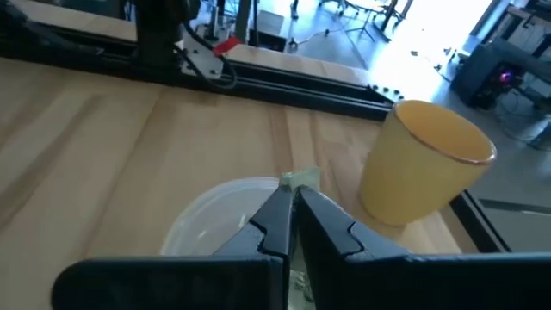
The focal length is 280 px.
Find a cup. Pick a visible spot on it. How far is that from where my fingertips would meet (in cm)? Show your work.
Where the fingertips would meet: at (301, 201), depth ≈ 10.9 cm
Cup: at (433, 153), depth ≈ 20.4 cm
Ahead = object depth − fingertip depth = 20.4 − 10.9 = 9.5 cm
Right of the fingertips ≈ 10.6 cm
Down from the fingertips ≈ -1.9 cm
Distance = √(ahead² + right² + down²) = √(9.5² + 10.6² + (-1.9)²) = 14.4 cm
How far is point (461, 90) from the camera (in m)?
2.815
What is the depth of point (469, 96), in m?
2.712
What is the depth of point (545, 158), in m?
2.335
